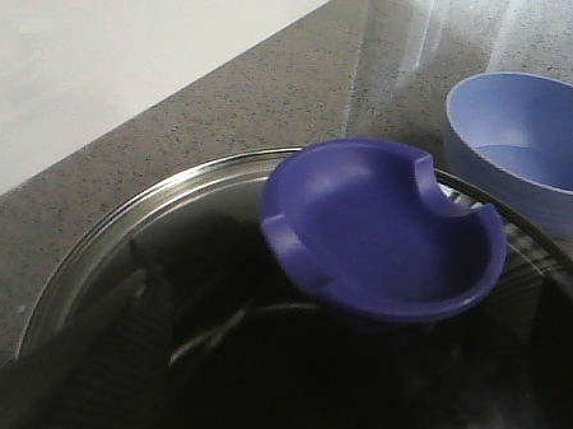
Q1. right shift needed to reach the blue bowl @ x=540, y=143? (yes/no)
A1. Yes

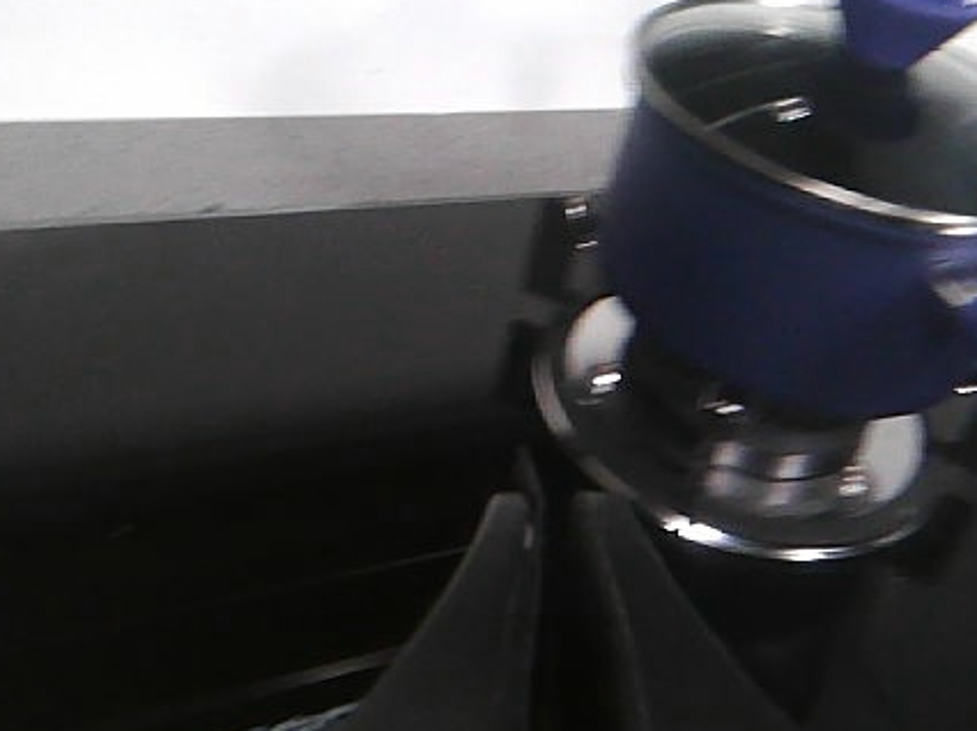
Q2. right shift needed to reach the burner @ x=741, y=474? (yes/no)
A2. Yes

